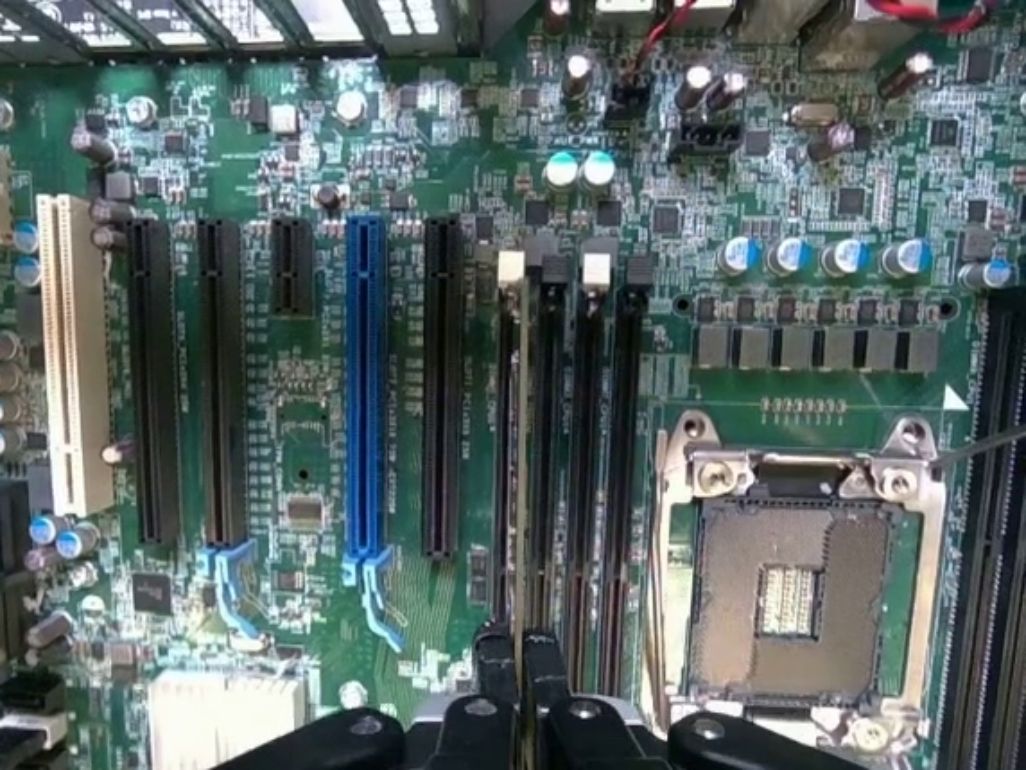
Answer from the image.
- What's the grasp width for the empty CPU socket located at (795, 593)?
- about 4.9 centimeters
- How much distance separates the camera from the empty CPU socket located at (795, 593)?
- about 19.0 centimeters
